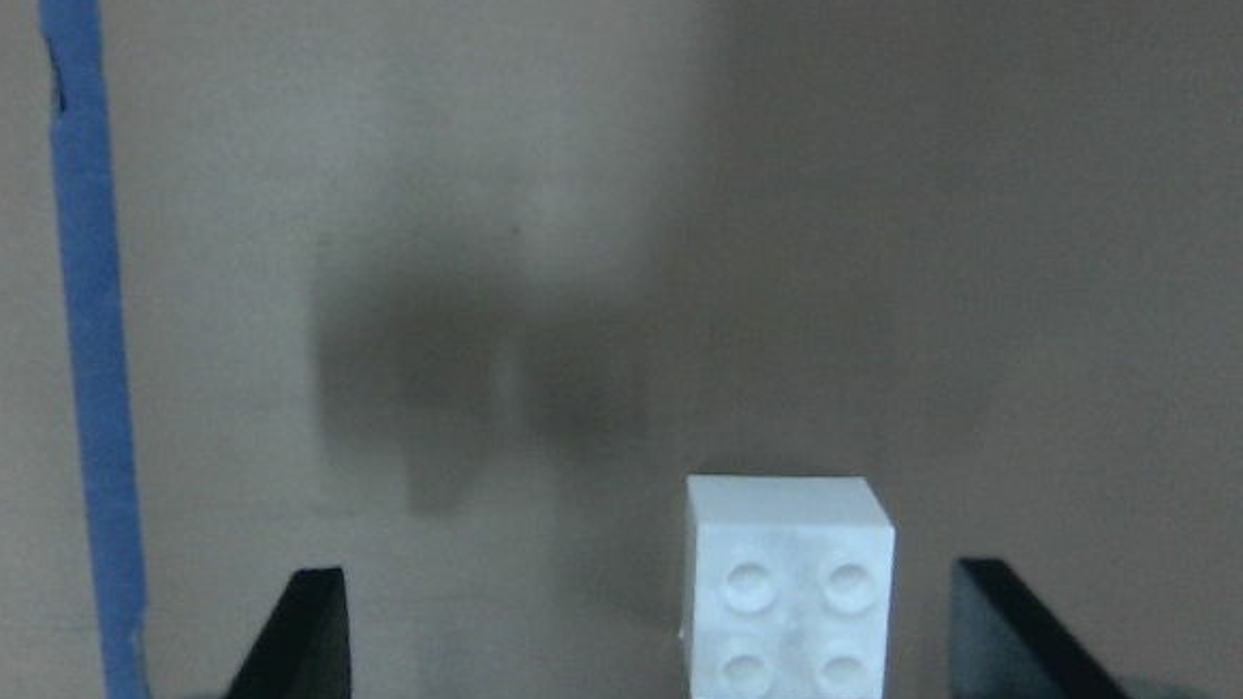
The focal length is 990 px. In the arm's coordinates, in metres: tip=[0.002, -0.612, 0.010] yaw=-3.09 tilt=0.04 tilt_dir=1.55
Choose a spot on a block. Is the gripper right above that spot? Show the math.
Block: at (789, 618)
Where the gripper would land: (634, 528)
Error right in the image ≈ 0.023 m
Error up in the image ≈ -0.005 m
Image right, in the arm's axes = (cos(yaw), sin(yaw)) = (cos(-3.09), sin(-3.09)) = (-0.999, -0.052)
Image up, in the arm's axes = (-sin(yaw), cos(yaw)) = (0.052, -0.999)
Move = error right × image right + error up × image up = 0.023 × (-0.999, -0.052) + (-0.005) × (0.052, -0.999) = (-0.023, 0.004) m
Goal = tip + move = (0.002, -0.612) + (-0.023, 0.004) = (-0.021, -0.608) m
Distance to move = √((-0.023)² + 0.004²) = 0.023 m
Lined up (within 0.02 m)? 0.023 ≥ 0.02, so no
